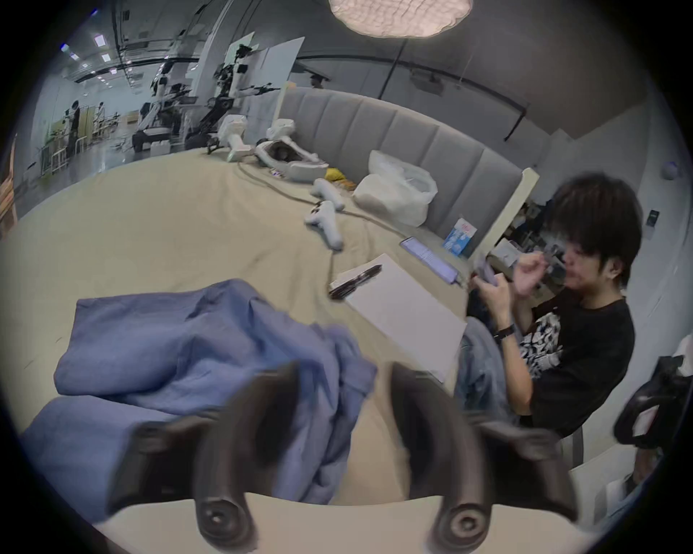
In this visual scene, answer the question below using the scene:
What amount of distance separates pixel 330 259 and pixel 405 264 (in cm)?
16.7

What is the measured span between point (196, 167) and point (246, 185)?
0.241 metres

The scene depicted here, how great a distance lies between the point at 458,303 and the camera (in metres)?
0.390

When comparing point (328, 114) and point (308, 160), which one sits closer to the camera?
point (308, 160)

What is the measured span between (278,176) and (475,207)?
0.643 m

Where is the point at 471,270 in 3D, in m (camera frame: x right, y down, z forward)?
(0.394, -0.022, 0.569)

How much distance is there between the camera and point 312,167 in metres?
0.568

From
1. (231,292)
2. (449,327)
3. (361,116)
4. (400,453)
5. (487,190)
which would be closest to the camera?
(400,453)

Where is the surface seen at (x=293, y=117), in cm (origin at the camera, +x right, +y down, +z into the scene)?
(-25.9, -77.6, 76.5)

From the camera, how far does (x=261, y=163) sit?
0.604 m

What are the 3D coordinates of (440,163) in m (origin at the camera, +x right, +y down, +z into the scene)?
(0.305, -0.375, 0.559)

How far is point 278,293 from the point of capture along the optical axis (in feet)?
0.824

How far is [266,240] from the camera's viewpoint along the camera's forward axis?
32.2 centimetres

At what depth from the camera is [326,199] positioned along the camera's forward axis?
0.519 m

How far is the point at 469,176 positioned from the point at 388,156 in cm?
28.3

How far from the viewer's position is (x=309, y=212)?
41.6 centimetres

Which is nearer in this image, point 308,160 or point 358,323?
point 358,323

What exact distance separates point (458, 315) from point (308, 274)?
0.292 m

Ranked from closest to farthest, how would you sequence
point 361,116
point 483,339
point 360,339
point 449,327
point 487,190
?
point 360,339, point 449,327, point 483,339, point 487,190, point 361,116

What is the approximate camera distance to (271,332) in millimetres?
177

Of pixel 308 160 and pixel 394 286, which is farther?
pixel 308 160

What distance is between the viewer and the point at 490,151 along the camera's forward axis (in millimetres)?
462

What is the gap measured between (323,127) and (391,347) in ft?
2.878
